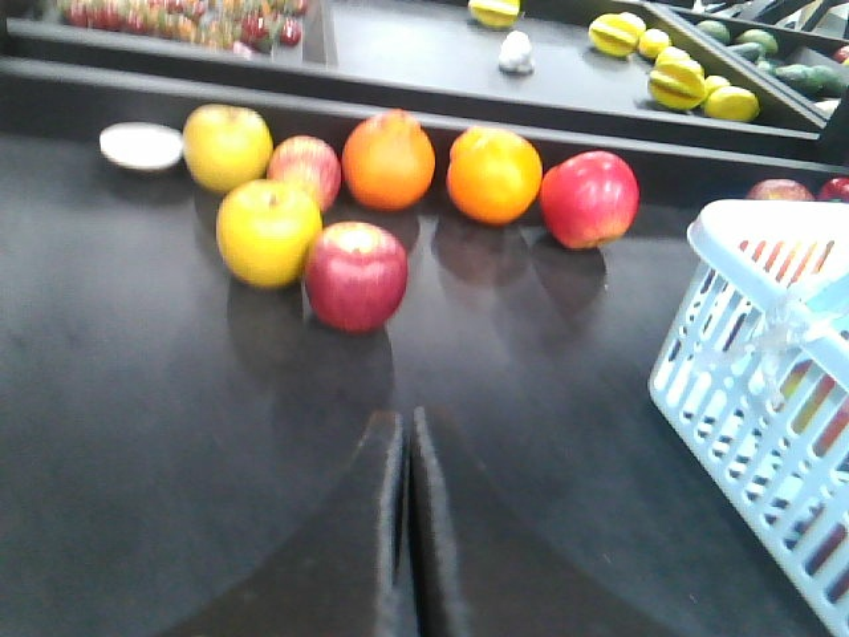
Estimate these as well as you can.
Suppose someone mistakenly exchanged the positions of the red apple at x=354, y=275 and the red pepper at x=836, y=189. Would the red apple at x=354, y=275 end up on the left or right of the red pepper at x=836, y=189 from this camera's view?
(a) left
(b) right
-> b
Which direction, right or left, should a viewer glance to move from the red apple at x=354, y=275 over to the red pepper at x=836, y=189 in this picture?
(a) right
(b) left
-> a
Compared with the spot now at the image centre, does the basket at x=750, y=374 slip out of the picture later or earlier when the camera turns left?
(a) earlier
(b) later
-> a
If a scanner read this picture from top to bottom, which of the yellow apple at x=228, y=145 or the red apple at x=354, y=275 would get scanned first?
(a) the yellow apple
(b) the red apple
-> a
